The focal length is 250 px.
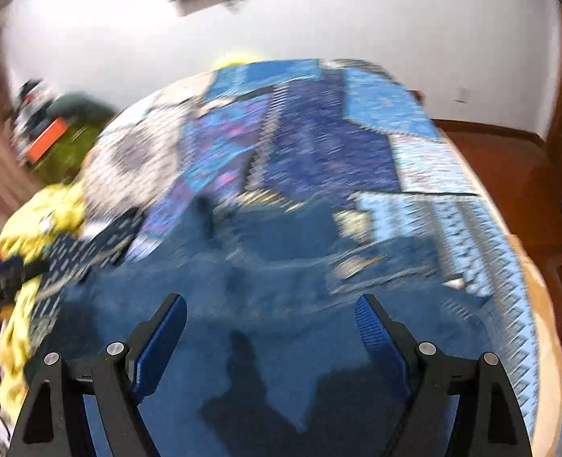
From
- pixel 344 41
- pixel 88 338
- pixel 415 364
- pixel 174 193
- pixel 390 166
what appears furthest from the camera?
pixel 344 41

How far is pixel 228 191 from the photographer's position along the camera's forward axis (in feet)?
1.117

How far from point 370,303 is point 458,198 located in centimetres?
28.2

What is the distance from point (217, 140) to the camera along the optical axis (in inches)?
16.36

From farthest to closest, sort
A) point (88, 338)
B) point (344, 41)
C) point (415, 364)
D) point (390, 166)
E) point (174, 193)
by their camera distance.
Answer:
point (344, 41), point (174, 193), point (390, 166), point (88, 338), point (415, 364)

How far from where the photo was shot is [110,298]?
9.06 inches

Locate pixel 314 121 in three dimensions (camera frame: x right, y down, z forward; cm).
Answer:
(5.6, -17.6, 37.7)

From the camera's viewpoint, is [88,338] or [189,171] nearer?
[88,338]

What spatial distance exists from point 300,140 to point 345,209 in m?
0.131

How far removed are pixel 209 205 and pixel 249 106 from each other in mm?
262

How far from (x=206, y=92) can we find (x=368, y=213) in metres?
0.452

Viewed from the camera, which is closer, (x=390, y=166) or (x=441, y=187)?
(x=441, y=187)

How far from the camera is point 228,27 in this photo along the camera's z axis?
0.897m

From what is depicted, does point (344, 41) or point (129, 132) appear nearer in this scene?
point (129, 132)

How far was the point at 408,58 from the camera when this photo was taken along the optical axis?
938 millimetres

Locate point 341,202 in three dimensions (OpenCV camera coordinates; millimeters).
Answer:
(79, -35, 319)

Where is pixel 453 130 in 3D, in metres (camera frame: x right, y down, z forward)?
(1.088, -0.618, 1.187)

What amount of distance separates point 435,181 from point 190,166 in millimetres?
419

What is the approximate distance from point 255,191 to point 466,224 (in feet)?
0.899

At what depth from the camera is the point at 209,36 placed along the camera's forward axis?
928mm

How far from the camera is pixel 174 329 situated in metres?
0.090

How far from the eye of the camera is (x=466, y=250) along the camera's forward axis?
0.701ft

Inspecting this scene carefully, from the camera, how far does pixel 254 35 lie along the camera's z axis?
93.6 cm
